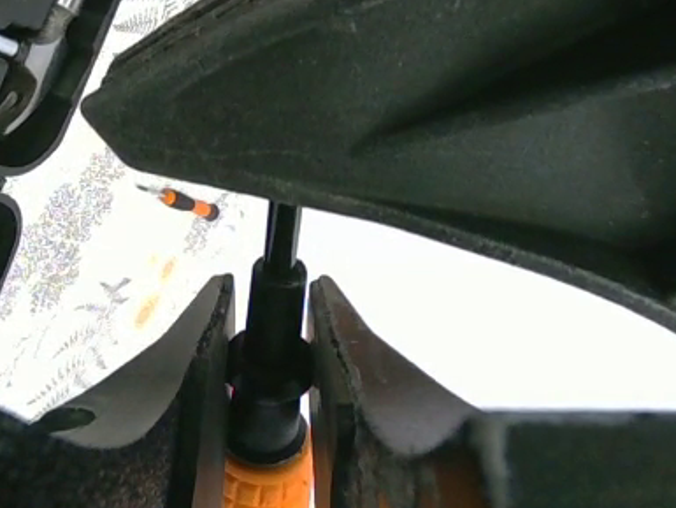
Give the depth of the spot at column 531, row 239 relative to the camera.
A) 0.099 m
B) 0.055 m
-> A
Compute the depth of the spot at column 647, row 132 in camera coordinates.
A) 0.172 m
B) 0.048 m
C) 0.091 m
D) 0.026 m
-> C
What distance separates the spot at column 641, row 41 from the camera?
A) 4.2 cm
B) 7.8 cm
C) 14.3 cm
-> B
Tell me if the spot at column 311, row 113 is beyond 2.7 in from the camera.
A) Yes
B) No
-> A
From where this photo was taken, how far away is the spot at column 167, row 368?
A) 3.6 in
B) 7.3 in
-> A
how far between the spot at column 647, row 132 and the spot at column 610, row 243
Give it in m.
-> 0.019 m
